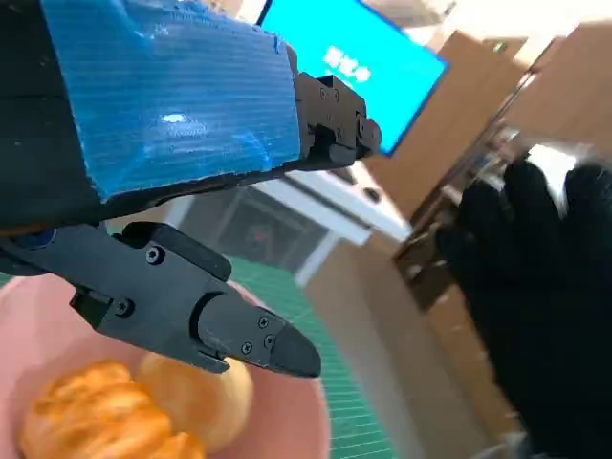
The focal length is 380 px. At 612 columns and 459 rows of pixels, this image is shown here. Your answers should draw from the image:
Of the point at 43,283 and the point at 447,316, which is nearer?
the point at 43,283

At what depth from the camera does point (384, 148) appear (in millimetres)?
1224

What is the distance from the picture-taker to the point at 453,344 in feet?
7.491

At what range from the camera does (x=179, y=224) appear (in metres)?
1.315

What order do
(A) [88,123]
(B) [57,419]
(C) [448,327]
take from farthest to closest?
(C) [448,327] → (B) [57,419] → (A) [88,123]

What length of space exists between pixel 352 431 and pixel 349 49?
1.049 meters

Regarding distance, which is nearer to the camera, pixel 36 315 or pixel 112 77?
pixel 112 77

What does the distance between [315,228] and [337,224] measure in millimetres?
210

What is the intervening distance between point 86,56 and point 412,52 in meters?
1.248

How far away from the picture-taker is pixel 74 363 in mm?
238

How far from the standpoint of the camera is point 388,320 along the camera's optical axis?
238.2 centimetres

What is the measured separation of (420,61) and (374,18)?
0.620ft

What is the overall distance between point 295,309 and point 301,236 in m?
0.860

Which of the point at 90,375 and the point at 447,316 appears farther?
the point at 447,316

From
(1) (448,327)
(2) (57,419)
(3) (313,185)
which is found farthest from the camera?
(1) (448,327)

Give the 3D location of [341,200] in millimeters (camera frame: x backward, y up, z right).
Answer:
(-1094, 92, 108)

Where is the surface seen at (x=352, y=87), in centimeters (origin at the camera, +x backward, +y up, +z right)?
(-115.4, 44.6, 14.7)

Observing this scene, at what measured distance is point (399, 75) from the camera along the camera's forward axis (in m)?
1.149

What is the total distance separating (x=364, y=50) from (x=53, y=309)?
44.09 inches

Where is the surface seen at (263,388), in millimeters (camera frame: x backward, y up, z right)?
(-269, -113, -30)

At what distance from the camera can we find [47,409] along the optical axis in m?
0.189

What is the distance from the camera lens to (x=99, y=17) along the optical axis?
2.12 inches

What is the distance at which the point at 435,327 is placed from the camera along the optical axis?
2.479 meters
